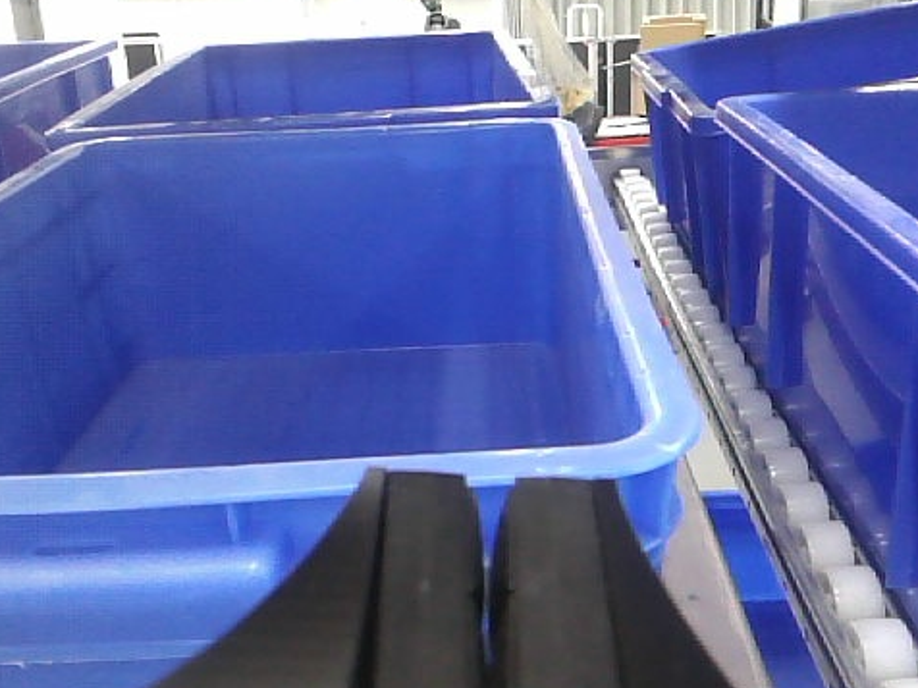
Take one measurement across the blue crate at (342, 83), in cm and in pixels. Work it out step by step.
Physical size ≈ 35.1 cm
Edges: (106, 97), (534, 72)
Size in pixels = √((534 − 106)² + (97 − 72)²) = 429 px
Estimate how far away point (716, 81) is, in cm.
97.0
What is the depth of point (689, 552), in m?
0.422
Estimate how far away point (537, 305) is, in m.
0.651
